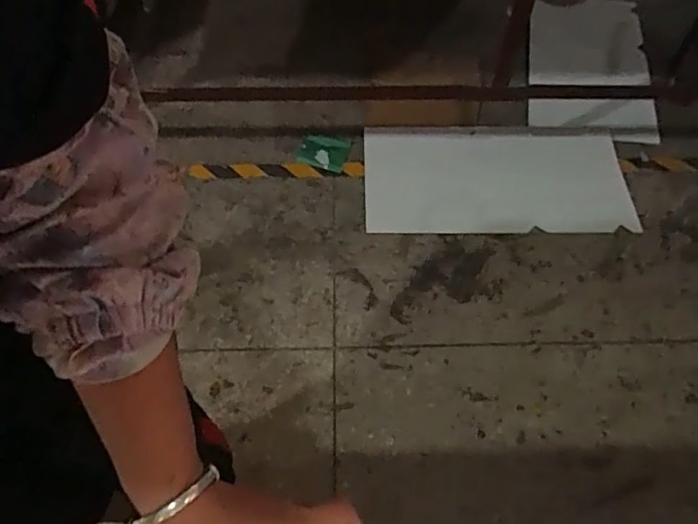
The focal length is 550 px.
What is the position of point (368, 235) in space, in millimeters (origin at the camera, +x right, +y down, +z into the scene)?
(50, -67, 1401)

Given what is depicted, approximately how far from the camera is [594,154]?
149.8 centimetres

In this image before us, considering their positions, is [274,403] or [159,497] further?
[274,403]

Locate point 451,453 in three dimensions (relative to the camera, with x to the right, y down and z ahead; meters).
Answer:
(0.205, 0.384, 1.105)

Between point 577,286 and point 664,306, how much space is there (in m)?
0.198

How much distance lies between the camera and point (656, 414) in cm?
115.3

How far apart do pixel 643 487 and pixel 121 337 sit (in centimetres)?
113.5

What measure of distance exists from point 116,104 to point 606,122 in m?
1.593

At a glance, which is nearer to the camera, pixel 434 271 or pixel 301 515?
pixel 301 515

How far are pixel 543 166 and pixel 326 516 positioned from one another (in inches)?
52.70

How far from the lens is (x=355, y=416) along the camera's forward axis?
113.6cm

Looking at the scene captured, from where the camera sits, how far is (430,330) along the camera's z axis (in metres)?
1.252

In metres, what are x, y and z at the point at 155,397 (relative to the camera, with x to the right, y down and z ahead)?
(-0.108, 0.076, 0.308)

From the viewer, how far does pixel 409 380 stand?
117.5 centimetres

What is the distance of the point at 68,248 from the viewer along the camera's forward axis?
0.280 metres

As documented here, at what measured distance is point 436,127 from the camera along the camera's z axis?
1573 mm

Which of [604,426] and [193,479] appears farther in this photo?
[604,426]

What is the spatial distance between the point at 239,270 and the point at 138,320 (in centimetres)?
105.1

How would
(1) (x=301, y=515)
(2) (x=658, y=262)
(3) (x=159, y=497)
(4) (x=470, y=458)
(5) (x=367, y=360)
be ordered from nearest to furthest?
(3) (x=159, y=497)
(1) (x=301, y=515)
(4) (x=470, y=458)
(5) (x=367, y=360)
(2) (x=658, y=262)

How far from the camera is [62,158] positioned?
25.4cm

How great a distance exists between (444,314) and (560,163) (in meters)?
0.565

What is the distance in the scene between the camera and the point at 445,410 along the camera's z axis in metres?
1.140

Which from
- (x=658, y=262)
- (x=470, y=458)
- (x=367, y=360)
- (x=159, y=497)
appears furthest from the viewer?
(x=658, y=262)
